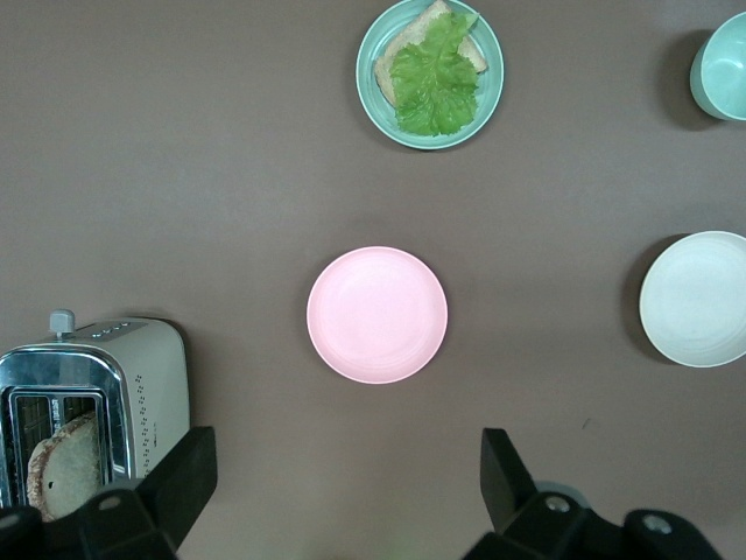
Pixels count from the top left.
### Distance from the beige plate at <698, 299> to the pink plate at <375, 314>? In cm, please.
47.2

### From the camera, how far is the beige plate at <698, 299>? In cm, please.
65.4

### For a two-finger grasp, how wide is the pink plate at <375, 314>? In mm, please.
201

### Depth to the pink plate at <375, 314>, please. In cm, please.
65.9

